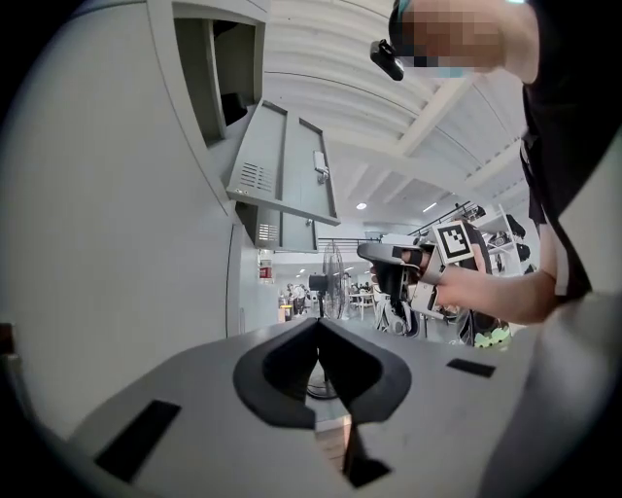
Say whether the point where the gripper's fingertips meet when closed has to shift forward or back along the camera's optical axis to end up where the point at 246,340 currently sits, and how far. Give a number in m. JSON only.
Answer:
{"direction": "back", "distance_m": 0.041}

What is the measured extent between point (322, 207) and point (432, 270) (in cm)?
27.5

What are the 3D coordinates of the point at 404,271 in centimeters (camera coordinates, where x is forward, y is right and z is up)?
(25.1, 17.1, -4.5)

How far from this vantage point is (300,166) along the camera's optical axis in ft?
1.181

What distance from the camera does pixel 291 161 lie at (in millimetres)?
334

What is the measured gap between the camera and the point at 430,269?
18.9cm

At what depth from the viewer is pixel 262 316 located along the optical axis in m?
0.563

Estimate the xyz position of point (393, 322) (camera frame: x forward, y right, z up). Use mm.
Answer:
(1216, 750, -708)

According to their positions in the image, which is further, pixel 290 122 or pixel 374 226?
pixel 374 226

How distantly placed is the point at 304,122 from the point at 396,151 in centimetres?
169.7

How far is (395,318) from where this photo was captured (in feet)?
4.024

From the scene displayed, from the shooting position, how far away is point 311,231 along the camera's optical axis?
0.643 metres

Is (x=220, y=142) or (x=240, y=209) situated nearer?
(x=220, y=142)

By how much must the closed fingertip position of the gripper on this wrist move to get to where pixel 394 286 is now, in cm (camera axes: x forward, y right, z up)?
(15.1, 14.7, -2.1)

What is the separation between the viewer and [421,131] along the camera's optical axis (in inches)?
44.08

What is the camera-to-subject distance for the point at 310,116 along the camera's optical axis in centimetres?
122.6

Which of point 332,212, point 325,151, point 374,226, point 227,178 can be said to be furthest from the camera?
point 374,226

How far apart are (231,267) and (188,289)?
0.122m

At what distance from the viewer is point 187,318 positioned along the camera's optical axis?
10.4 cm

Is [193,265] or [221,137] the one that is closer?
[193,265]

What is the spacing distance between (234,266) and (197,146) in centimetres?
18.7

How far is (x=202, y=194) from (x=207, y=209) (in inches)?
0.83

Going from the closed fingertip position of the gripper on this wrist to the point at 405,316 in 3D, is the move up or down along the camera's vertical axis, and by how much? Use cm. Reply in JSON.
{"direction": "down", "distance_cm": 61.2}

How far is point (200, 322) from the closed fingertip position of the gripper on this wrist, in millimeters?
136

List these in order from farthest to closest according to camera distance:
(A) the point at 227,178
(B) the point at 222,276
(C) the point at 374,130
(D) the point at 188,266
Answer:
(C) the point at 374,130, (A) the point at 227,178, (B) the point at 222,276, (D) the point at 188,266

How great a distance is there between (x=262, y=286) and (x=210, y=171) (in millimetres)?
507

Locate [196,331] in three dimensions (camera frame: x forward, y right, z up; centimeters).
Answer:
(11.5, -12.1, -8.6)
